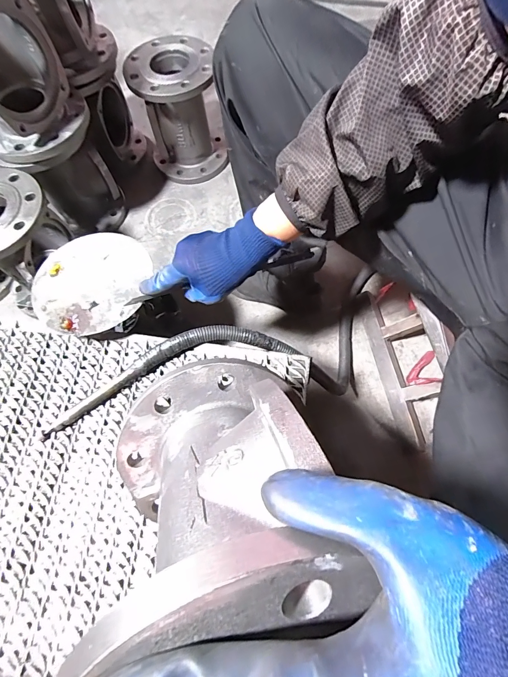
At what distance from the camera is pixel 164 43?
71.1cm

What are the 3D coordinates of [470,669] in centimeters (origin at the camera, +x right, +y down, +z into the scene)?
(6.1, 9.3, 9.3)

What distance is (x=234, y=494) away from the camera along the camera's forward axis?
0.20m

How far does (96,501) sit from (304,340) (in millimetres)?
449

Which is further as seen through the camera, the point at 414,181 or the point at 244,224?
the point at 244,224

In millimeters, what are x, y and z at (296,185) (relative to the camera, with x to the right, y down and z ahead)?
(39, -139, 300)

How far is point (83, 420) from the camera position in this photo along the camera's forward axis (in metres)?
0.43

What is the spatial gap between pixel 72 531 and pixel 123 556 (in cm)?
6.8

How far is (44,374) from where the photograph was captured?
460 mm

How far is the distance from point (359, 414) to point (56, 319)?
557mm

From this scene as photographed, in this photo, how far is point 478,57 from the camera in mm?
198

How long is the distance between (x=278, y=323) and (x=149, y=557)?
45.4 cm

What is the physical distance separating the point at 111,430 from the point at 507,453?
0.42 m

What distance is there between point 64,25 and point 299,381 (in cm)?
78.1

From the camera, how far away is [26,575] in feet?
1.20

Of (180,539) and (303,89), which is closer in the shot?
(180,539)

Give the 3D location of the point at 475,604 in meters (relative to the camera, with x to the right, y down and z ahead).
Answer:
(0.069, 0.083, 0.103)

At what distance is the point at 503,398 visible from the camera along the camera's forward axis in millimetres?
292

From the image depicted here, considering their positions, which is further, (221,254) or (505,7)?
(221,254)

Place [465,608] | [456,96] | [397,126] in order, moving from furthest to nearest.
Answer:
1. [397,126]
2. [456,96]
3. [465,608]

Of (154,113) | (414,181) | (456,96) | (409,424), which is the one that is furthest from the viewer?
(154,113)

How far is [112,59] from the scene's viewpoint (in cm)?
68.4

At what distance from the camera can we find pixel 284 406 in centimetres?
22.0
